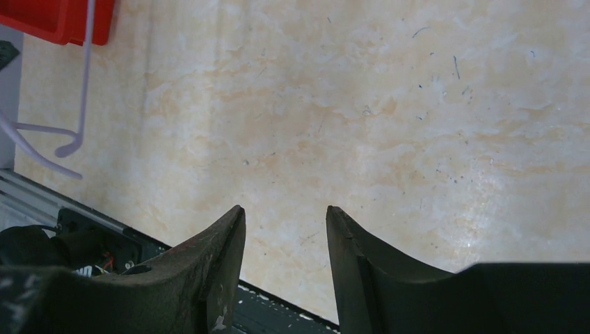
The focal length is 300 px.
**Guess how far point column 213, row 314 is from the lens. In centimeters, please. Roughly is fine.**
9 cm

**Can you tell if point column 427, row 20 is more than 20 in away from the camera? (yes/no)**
no

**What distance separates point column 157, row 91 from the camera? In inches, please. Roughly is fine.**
18 in

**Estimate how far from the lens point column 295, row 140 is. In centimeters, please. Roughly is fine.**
38 cm

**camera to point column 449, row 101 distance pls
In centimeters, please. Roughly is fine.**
32 cm

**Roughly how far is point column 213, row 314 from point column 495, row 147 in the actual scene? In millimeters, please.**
324 mm

